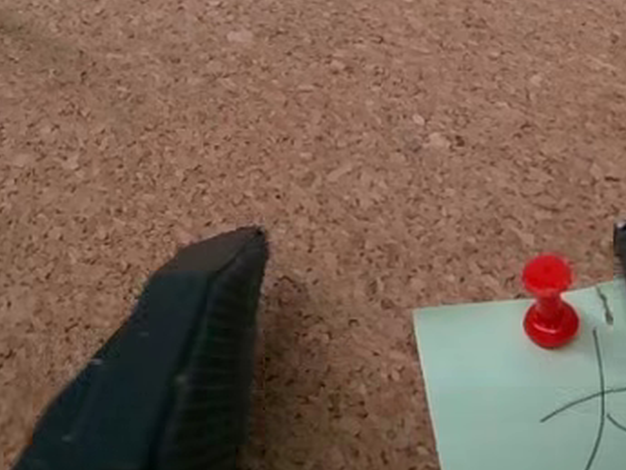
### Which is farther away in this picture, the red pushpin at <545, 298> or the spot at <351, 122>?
Out of the red pushpin at <545, 298> and the spot at <351, 122>, the one further from the camera is the spot at <351, 122>.

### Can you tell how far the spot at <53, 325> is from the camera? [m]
The z-distance from the camera to the spot at <53, 325> is 0.110 m.

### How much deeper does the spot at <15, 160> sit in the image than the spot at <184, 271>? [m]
The camera's distance to the spot at <15, 160> is greater than its distance to the spot at <184, 271> by 0.045 m.

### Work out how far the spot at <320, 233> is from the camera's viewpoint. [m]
The camera's distance to the spot at <320, 233> comes out to 0.116 m.

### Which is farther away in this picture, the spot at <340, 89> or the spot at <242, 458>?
Comparing how far the spot at <340, 89> and the spot at <242, 458> are from the camera, the farther is the spot at <340, 89>.

